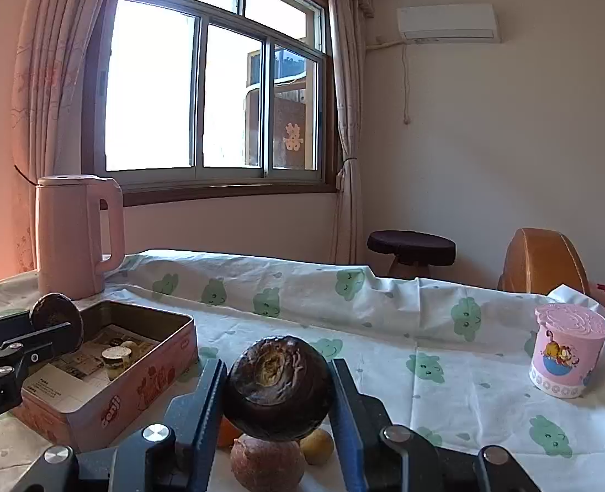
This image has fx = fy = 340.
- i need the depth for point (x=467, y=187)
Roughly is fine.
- approx. 224 cm
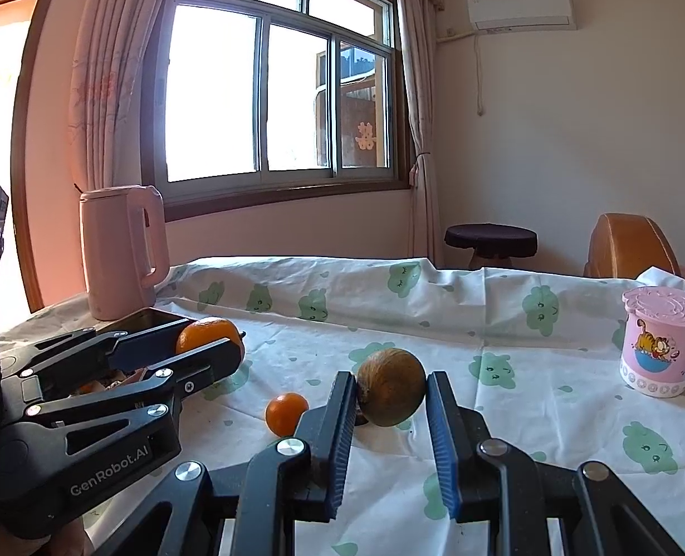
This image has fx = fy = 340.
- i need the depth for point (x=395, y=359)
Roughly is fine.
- approx. 12 cm
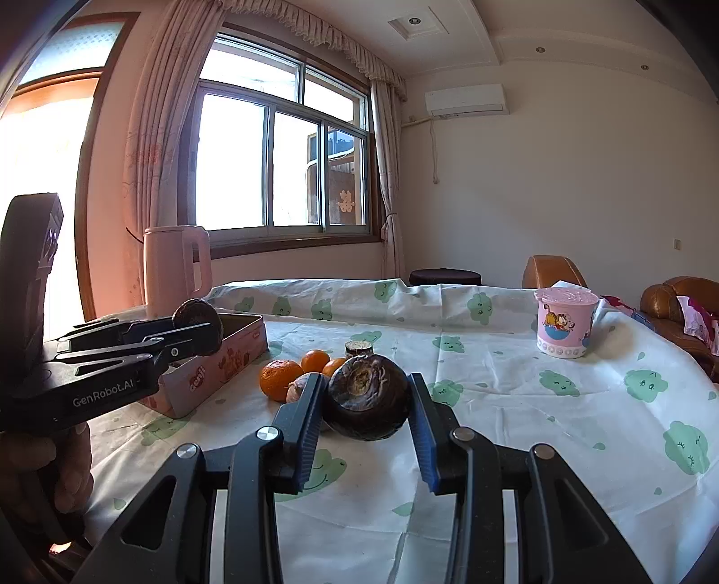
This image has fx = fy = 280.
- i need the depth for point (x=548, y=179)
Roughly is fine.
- approx. 179 cm
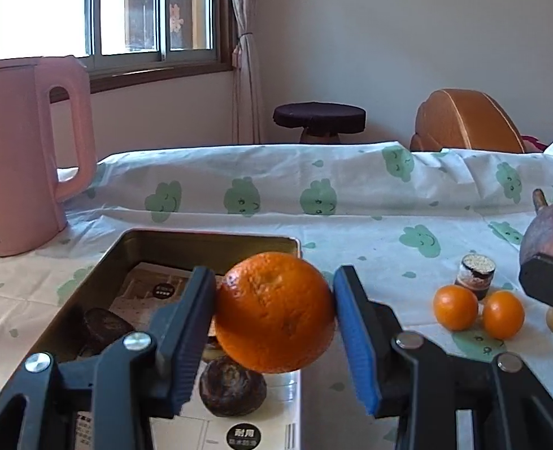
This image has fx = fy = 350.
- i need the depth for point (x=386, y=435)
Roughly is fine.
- approx. 16 cm
